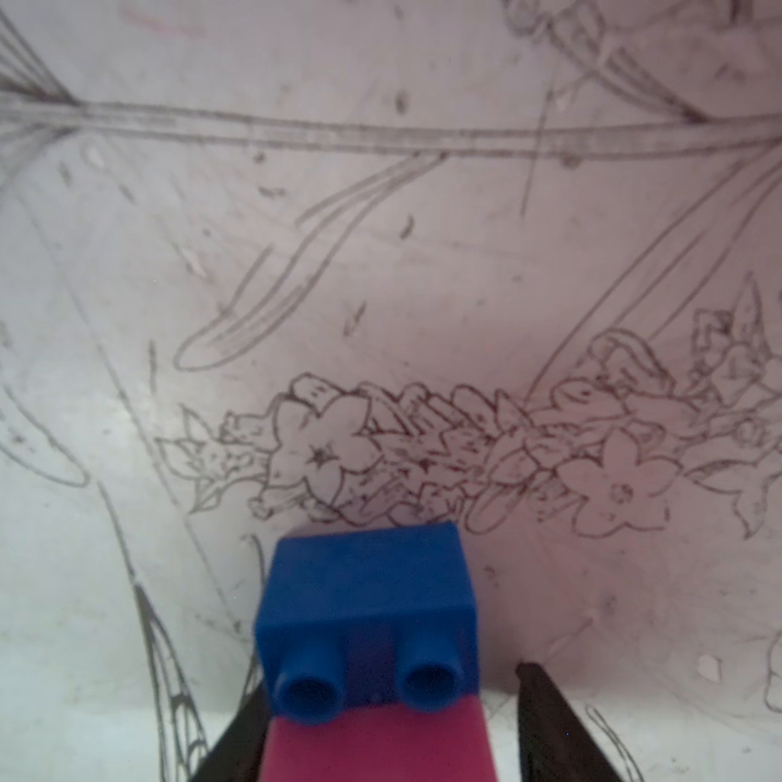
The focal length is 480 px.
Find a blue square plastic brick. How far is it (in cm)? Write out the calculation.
Pixel: (347, 588)
Opposite edges: (255, 635), (475, 615)
Apparent span = √((475 - 255)² + (635 - 615)²) = 221 px
Physical span ≈ 3.2 cm
Distance = focal length × physical span / apparent span = 480 × 3.2 / 221 = 7.0 cm
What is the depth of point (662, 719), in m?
0.106
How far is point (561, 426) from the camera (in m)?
0.079
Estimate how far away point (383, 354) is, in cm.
7.4
